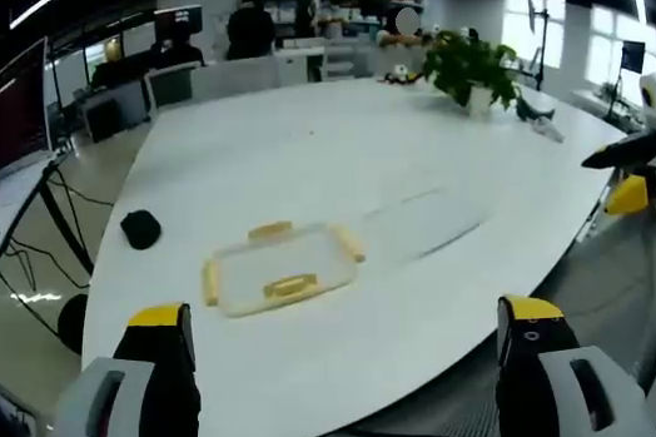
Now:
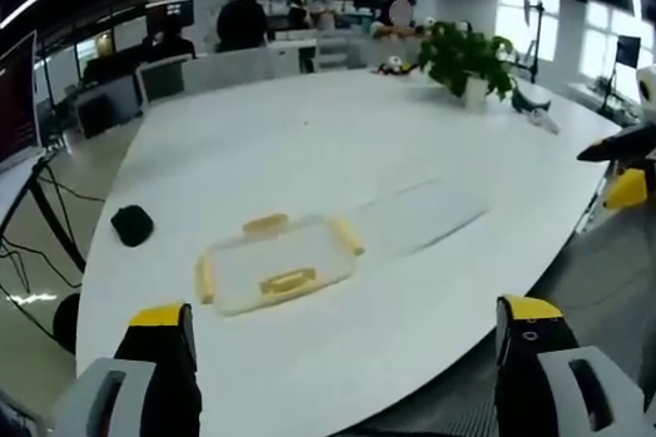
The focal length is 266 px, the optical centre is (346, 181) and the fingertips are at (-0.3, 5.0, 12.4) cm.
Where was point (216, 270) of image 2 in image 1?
[221, 274]
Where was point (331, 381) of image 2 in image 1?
[329, 382]
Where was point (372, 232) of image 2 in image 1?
[375, 240]
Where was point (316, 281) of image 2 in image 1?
[317, 286]
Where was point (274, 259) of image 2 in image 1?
[277, 265]
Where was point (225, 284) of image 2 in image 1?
[230, 288]
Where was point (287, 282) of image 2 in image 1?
[289, 286]
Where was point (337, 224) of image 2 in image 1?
[339, 232]
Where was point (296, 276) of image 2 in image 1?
[297, 280]
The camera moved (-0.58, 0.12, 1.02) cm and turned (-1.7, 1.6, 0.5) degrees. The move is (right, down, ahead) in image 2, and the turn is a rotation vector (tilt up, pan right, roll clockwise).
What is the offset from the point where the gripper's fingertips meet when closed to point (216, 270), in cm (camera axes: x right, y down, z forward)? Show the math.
In image 1: (221, 274)
Lens distortion: too large to triangulate
Depth ≈ 28.8 cm
Right of the camera ≈ -16.1 cm
Down from the camera ≈ 11.1 cm
Offset = (right, down, depth) - fingertips = (-16.1, 11.1, 28.8) - (-0.3, 5.0, 12.4) = (-15.8, 6.1, 16.4) cm
Between the fingers? no
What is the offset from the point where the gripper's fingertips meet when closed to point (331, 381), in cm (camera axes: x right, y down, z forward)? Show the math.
In image 1: (329, 382)
Lens distortion: too large to triangulate
Depth ≈ 19.1 cm
Right of the camera ≈ -1.4 cm
Down from the camera ≈ 18.2 cm
Offset = (right, down, depth) - fingertips = (-1.4, 18.2, 19.1) - (-0.3, 5.0, 12.4) = (-1.1, 13.2, 6.7) cm
Between the fingers? no
